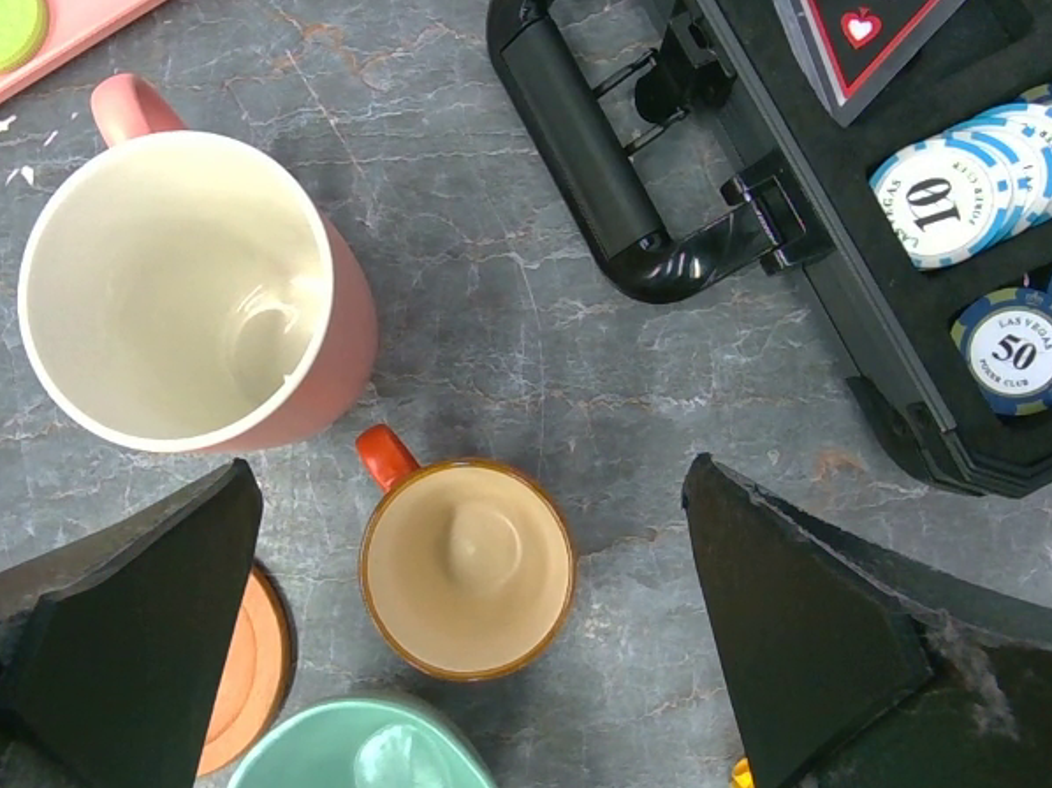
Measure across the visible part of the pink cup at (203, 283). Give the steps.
True size ≈ 8.0 cm
Endpoints: (111, 442), (275, 161)
Size in pixels = √((275 − 111)² + (442 − 161)²) = 325 px
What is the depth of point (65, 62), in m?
0.308
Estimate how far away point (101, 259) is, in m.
0.209
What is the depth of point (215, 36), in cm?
30.5
